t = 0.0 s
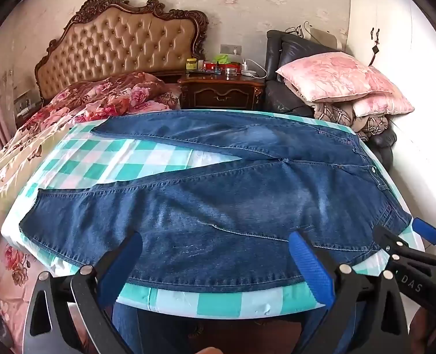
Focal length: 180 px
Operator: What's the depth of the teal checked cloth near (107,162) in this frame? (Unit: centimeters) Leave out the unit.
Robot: 39.2
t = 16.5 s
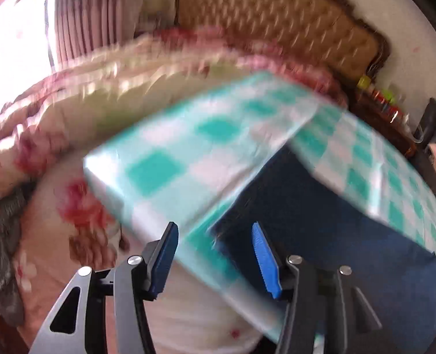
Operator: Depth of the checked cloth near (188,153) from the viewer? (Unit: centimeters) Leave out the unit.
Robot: 21.6
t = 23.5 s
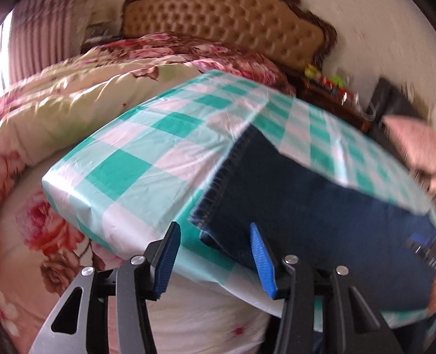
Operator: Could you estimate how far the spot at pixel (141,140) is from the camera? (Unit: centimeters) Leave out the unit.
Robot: 20.6
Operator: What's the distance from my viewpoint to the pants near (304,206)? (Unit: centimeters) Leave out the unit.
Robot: 18.6
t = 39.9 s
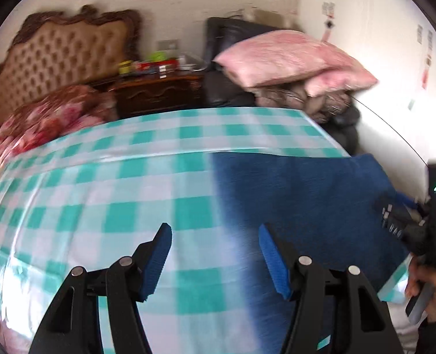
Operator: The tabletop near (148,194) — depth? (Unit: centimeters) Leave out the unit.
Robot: 26.6
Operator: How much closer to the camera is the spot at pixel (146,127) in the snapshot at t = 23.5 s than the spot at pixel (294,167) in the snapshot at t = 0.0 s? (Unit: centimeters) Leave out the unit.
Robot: 13.0
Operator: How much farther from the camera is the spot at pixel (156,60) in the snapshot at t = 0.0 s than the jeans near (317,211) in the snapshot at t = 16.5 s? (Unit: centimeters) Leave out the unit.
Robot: 102.8
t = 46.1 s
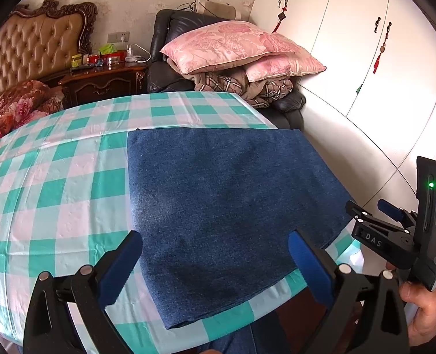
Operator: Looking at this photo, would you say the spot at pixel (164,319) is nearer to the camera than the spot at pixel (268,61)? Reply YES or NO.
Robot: YES
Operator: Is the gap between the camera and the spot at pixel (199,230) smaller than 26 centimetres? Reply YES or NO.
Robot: YES
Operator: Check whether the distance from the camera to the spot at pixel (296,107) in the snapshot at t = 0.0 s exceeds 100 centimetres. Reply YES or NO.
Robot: NO
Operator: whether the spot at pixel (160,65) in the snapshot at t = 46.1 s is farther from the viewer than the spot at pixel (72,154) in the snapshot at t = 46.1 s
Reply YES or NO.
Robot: YES
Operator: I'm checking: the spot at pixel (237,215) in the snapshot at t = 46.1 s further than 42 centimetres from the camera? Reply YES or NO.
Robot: NO
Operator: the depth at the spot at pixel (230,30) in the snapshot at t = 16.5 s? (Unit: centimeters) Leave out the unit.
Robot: 111.7
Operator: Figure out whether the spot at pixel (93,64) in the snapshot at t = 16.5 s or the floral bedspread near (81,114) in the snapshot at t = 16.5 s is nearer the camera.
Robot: floral bedspread near (81,114) in the snapshot at t = 16.5 s
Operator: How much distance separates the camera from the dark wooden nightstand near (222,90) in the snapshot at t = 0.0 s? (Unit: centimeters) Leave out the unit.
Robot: 107.7
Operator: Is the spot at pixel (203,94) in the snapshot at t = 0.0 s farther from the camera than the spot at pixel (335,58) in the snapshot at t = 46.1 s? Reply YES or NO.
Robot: YES
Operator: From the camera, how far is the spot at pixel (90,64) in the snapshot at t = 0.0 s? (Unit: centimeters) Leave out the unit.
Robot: 114.0
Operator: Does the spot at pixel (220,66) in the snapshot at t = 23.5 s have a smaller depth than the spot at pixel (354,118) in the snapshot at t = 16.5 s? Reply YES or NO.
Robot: NO
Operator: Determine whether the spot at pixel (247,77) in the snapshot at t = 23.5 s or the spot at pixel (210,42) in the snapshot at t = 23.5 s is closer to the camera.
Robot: spot at pixel (247,77) in the snapshot at t = 23.5 s
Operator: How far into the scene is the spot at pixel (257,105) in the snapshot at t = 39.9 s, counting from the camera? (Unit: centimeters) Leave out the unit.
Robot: 68.2
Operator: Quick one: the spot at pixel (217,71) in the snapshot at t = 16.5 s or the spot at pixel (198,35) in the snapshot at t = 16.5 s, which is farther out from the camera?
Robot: spot at pixel (198,35) in the snapshot at t = 16.5 s
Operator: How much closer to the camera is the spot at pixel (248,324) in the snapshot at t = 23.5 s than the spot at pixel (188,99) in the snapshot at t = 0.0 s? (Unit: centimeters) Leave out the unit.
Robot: 92.2
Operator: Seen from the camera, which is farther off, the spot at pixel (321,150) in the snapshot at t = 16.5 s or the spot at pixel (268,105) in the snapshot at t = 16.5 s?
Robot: spot at pixel (268,105) in the snapshot at t = 16.5 s
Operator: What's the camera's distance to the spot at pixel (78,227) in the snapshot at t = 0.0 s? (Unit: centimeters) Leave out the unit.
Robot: 24.7
